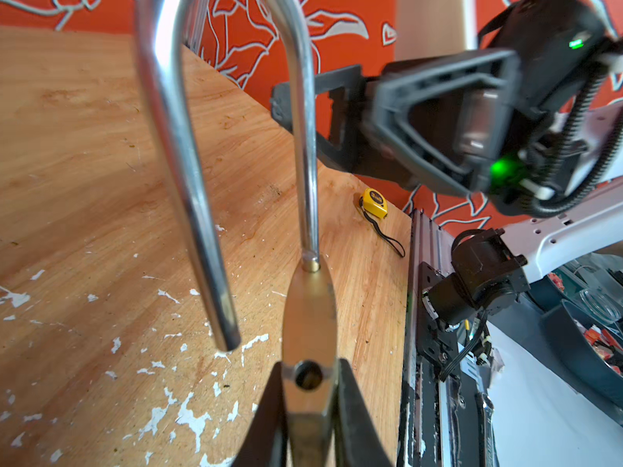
The depth at the surface at column 140, row 155 is 34 cm.
Along the camera's viewing axis, the yellow tape measure at column 373, row 202 is 53 cm out.
From the viewpoint of this photo, the surface at column 139, row 359 is 21 cm away.
In camera coordinates, the surface at column 412, row 392 has a depth of 33 cm.
For the surface at column 45, row 420 versus the surface at column 223, row 64, the deeper object is the surface at column 223, row 64.
The surface at column 501, row 296 has a depth from the camera of 34 cm.
The distance from the camera to the surface at column 512, row 452 is 34 cm.
The distance of the yellow tape measure at column 373, row 202 from the surface at column 512, row 452 is about 39 cm.
